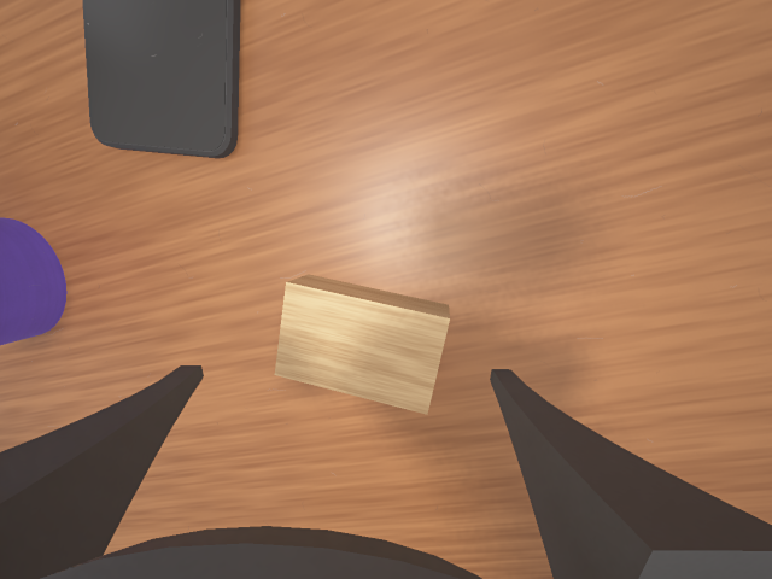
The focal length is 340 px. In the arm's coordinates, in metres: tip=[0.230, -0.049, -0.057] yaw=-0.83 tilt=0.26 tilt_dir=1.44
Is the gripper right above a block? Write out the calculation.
Block: at (362, 341)
Going straight down, the gripper lands at: (370, 337)
Gap right in the image ≈ -0.003 m
Gap up in the image ≈ -0.002 m
Image right, in the arm's axes = (cos(yaw), sin(yaw)) = (cos(-0.83), sin(-0.83)) = (0.675, -0.738)
Image up, in the arm's axes = (-sin(yaw), cos(yaw)) = (0.738, 0.675)
Move = gap right × image right + gap up × image up = -0.003 × (0.675, -0.738) + (-0.002) × (0.738, 0.675) = (-0.004, 0.001) m
New position = tip + move = (0.230, -0.049) + (-0.004, 0.001) = (0.226, -0.048) m
Distance to move = √((-0.004)² + 0.001²) = 0.004 m
Lined up (within 0.02 m)? 0.004 < 0.02, so yes
